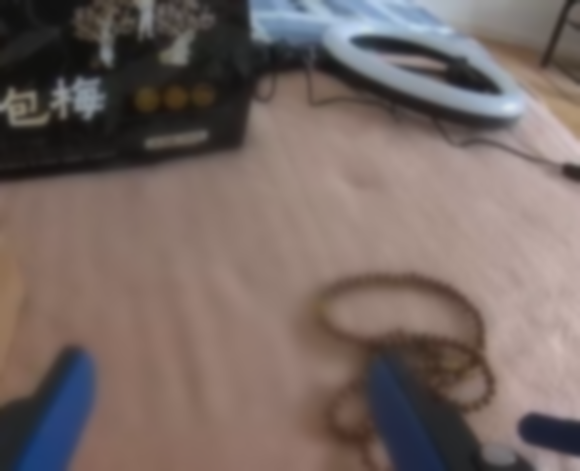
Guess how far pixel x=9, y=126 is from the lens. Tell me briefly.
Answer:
Around 27.9 centimeters.
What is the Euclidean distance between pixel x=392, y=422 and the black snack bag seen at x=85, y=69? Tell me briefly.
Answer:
I'd say 29.3 centimeters.
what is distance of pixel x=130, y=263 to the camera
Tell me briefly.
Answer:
About 27.3 centimeters from the camera.
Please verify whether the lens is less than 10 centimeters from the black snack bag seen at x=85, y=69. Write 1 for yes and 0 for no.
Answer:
0
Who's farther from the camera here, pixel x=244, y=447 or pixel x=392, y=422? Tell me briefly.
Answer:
That would be pixel x=244, y=447.
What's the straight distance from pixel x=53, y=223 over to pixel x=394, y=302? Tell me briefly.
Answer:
I get 22.2 centimeters.
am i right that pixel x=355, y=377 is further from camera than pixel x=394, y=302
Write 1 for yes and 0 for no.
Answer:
0
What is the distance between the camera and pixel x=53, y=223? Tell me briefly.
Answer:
I'd say 28.2 centimeters.
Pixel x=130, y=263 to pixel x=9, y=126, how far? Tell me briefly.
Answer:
They're about 13.1 centimeters apart.
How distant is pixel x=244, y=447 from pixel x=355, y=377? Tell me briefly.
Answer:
7.2 centimeters or so.
